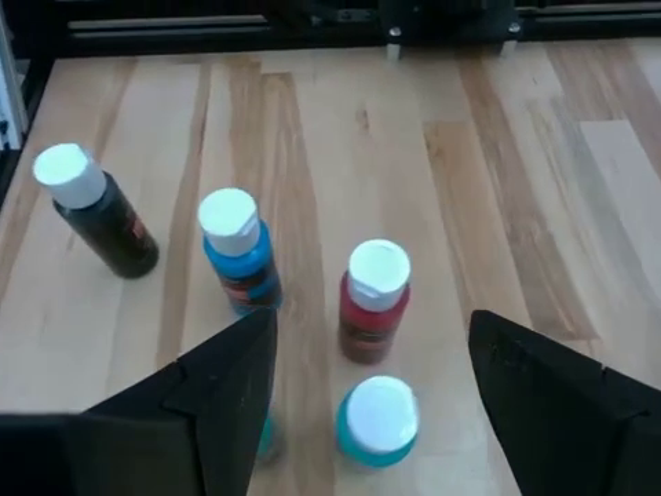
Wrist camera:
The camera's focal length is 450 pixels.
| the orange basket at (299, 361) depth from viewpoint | No orange basket in view |
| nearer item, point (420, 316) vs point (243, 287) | Point (243, 287) |
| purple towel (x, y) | No purple towel visible |
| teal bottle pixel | (378, 416) |
